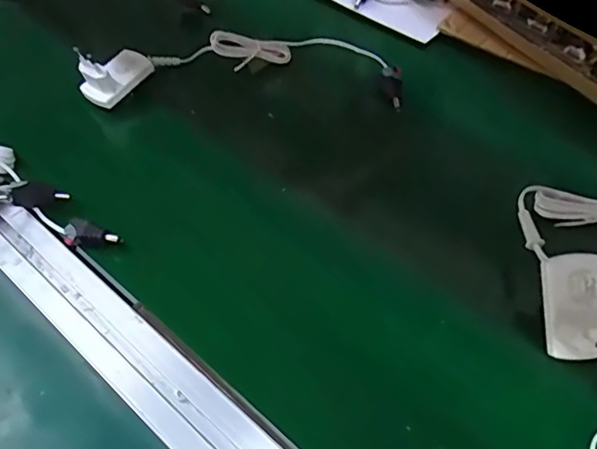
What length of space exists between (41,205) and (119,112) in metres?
0.128

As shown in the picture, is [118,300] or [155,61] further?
[155,61]

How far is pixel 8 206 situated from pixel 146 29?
13.45 inches

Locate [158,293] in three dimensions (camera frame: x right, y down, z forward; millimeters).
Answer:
(-114, 56, 445)

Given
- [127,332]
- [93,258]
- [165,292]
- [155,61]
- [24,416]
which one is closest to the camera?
[24,416]

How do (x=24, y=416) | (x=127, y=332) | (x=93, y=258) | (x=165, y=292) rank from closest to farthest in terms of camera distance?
(x=24, y=416) → (x=127, y=332) → (x=93, y=258) → (x=165, y=292)

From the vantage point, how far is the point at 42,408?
0.308 m

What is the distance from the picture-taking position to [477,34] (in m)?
0.524

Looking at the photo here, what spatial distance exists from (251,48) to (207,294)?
23.0 cm

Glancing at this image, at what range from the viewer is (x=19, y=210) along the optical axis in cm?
40.5

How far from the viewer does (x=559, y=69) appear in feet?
1.523

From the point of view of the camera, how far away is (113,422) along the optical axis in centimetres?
31.2

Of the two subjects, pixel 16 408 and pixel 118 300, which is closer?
pixel 16 408

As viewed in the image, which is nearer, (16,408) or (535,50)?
(16,408)

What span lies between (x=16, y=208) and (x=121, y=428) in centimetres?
19.1

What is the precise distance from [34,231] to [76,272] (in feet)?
0.190

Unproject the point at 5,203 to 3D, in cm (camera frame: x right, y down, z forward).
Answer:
(-21.7, -1.6, 40.6)

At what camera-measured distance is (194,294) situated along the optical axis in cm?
46.9

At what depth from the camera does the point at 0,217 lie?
16.03 inches

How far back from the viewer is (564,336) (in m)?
0.310

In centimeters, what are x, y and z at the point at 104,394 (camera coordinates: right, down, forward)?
(-11.2, 9.8, 31.6)

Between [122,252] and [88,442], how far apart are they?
0.442 feet

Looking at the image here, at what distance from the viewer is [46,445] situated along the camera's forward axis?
30.1cm
